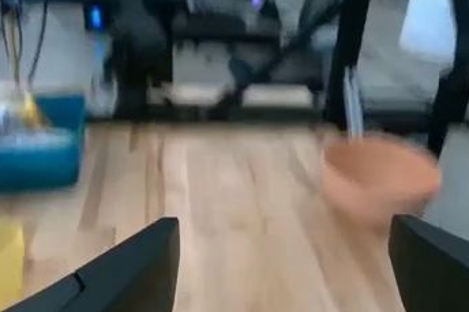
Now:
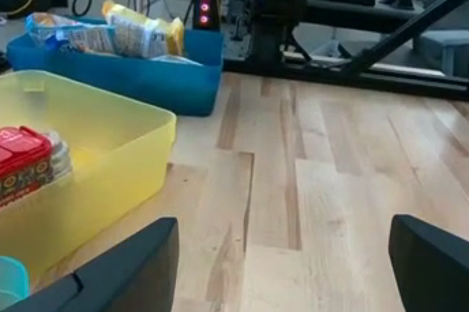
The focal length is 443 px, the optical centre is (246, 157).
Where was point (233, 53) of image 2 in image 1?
[101, 105]
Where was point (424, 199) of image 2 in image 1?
[270, 255]
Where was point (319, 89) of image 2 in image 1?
[187, 132]
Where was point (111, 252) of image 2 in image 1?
on the gripper
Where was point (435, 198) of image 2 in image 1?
[279, 250]
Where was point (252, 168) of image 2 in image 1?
hidden
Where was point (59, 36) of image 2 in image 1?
out of view
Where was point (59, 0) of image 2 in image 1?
out of view
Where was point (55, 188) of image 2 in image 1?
out of view
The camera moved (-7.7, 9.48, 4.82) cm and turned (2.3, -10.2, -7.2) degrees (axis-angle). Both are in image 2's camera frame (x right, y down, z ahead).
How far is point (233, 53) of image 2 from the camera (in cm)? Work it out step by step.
Match in image 1: (101, 105)
Lens distortion: small
With the camera's turn undone = (101, 105) rotated by (-2.3, 10.2, 7.2) degrees = (191, 112)
Shift in y = 112 - 53 = 59 px
Pixels from centre = 112 - 157 = -45 px
Depth = (focal length * move down - pixels from centre * move ahead) / shift = (443 * 9.48 - (-45) * 4.82) / 59 = (4199.64 - (-216.9)) / 59 = 4416.54 / 59 = 74.9 cm
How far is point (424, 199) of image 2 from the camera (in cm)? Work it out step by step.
Match in image 1: (270, 255)
Lens distortion: small
With the camera's turn undone = (270, 255) rotated by (-2.3, 10.2, 7.2) degrees = (337, 284)
Shift in x = 337 - 424 = -87 px
Pixels from centre = 337 - 246 = 91 px
Depth = (focal length * move right - pixels from centre * move ahead) / shift = (443 * (-7.7) - 91 * 4.82) / (-87) = (-3411.1 - 438.62) / (-87) = -3849.72 / (-87) = 44.2 cm
